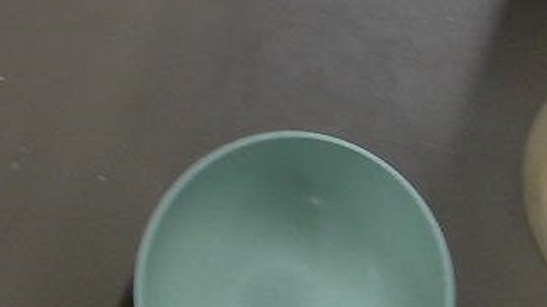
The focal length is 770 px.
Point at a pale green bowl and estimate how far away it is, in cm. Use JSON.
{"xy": [296, 274], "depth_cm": 37.3}
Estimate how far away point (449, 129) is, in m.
0.404
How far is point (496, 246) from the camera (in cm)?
38.6
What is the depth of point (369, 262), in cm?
36.7
